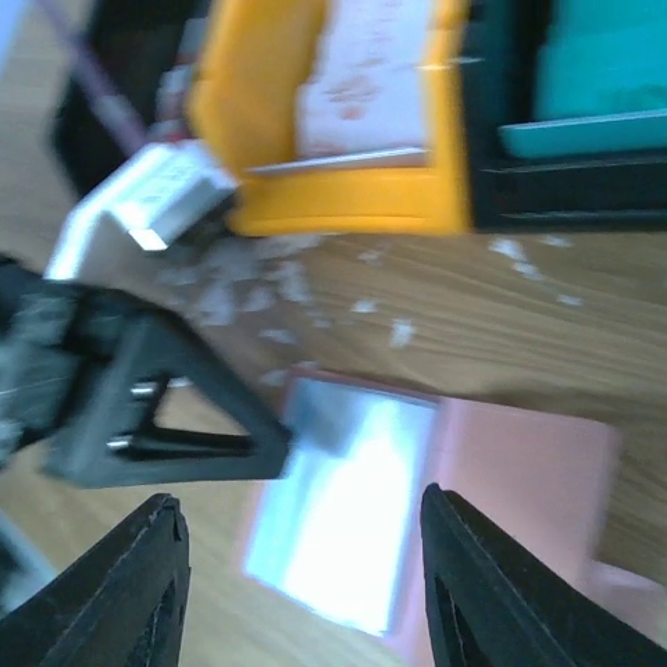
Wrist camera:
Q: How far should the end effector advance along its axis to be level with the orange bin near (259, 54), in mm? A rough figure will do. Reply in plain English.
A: Approximately 231 millimeters.
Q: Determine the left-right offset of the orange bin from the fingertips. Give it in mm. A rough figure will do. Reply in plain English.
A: Should be 22 millimeters left.
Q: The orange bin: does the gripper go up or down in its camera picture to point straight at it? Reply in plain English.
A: Go up to aim at the orange bin.
